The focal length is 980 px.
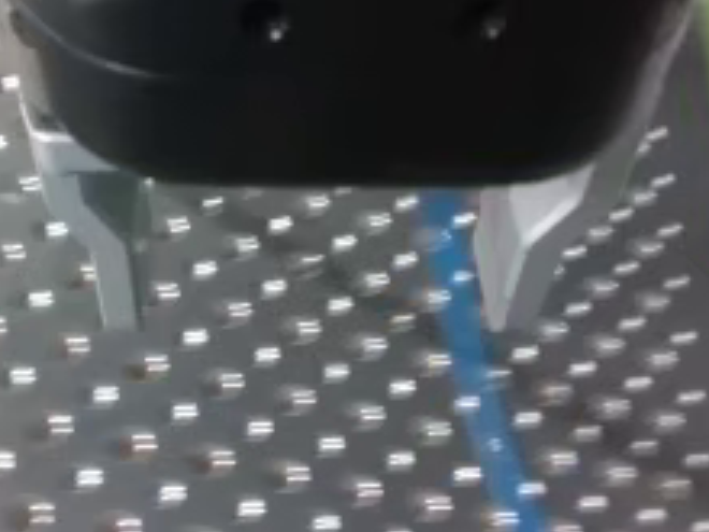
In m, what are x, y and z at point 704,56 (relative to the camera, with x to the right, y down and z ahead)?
(0.134, -0.081, 0.398)

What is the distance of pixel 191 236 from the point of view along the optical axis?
0.843ft

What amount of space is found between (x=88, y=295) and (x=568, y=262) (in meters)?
0.15

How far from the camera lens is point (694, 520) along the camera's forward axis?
29.5 cm

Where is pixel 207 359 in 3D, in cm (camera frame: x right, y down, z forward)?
(-3.7, 2.4, 24.4)

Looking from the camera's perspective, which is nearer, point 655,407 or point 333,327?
point 333,327

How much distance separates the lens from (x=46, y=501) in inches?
8.31

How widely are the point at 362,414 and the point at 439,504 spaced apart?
30mm

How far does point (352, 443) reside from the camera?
254mm

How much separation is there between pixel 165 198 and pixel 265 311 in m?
0.04

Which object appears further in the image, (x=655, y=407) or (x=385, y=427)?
(x=655, y=407)

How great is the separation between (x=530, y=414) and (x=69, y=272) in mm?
135

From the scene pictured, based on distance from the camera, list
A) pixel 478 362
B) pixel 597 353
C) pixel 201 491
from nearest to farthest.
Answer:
pixel 201 491 → pixel 478 362 → pixel 597 353

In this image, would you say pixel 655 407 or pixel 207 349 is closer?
pixel 207 349

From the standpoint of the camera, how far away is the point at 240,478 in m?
0.23

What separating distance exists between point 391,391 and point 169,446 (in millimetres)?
65

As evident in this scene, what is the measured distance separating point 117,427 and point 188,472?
0.02m

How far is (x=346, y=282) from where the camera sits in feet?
0.90

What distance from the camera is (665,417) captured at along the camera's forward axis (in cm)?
30.7

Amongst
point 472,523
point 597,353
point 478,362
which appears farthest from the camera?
point 597,353

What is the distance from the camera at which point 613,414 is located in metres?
0.30

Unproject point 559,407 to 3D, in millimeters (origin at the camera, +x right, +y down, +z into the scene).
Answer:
(58, 41, 290)

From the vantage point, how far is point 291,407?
9.87 inches
